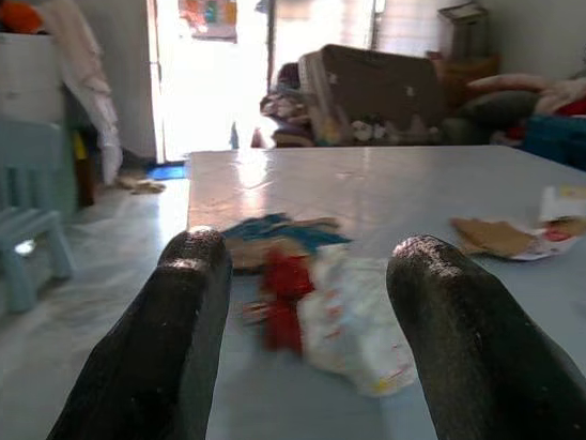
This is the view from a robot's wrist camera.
- closest between point column 308, row 350 and point column 400, row 164: Point column 308, row 350
- closest between point column 443, row 227 and the white wrapper at column 351, row 317: The white wrapper at column 351, row 317
- closest between point column 354, row 284 and point column 384, row 381: Point column 384, row 381
- closest between point column 274, row 431 and point column 274, row 325: Point column 274, row 431
- the white wrapper at column 351, row 317 to point column 443, row 227 dist: 11.3 in
- Distance (point column 354, row 284, point column 308, row 350): 2.3 in
